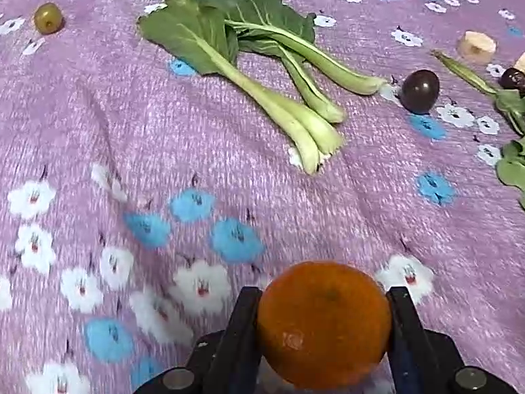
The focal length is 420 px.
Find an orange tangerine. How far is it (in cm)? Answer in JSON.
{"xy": [323, 325], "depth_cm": 9.6}
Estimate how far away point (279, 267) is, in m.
0.173
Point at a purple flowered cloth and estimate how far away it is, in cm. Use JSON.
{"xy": [123, 140], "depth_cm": 19.8}
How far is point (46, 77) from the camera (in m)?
0.215
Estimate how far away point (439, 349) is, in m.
0.090
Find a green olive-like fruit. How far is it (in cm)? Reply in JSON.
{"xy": [49, 18], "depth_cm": 23.6}
